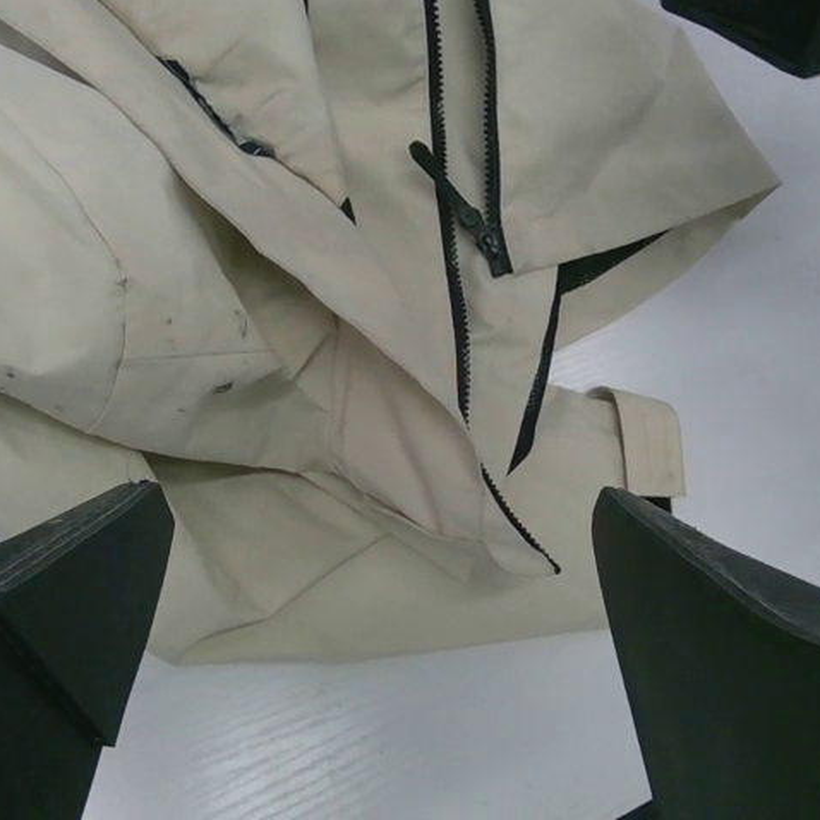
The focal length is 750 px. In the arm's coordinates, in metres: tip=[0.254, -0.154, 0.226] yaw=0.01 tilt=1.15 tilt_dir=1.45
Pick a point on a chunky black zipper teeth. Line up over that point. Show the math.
Chunky black zipper teeth: pixel (453, 210)
Spot straight below the gripper: (275, 554)
Offset right in the image ≈ 0.077 m
Offset up in the image ≈ 0.168 m
Image right, in the arm's axes = (cos(yaw), sin(yaw)) = (cos(0.01), sin(0.01)) = (1.000, 0.010)
Image up, in the arm's axes = (-sin(yaw), cos(yaw)) = (-0.010, 1.000)
Move = offset right × image right + offset up × image up = 0.077 × (1.000, 0.010) + 0.168 × (-0.010, 1.000) = (0.075, 0.169) m
Target = tip + move = (0.254, -0.154) + (0.075, 0.169) = (0.329, 0.015) m
Length of the move = √(0.075² + 0.169²) = 0.185 m
Lined up before moving (within 0.02 m)? 0.185 ≥ 0.02, so no
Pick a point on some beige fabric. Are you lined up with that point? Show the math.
Beige fabric: pixel (90, 297)
Spot straight below the gripper: (275, 554)
Offset right in the image ≈ -0.071 m
Offset up in the image ≈ 0.069 m
Image right, in the arm's axes = (cos(yaw), sin(yaw)) = (cos(0.01), sin(0.01)) = (1.000, 0.010)
Image up, in the arm's axes = (-sin(yaw), cos(yaw)) = (-0.010, 1.000)
Move = offset right × image right + offset up × image up = -0.071 × (1.000, 0.010) + 0.069 × (-0.010, 1.000) = (-0.072, 0.068) m
Target = tip + move = (0.254, -0.154) + (-0.072, 0.068) = (0.182, -0.086) m
Length of the move = √((-0.072)² + 0.068²) = 0.099 m
Lined up (within 0.02 m)? 0.099 ≥ 0.02, so no
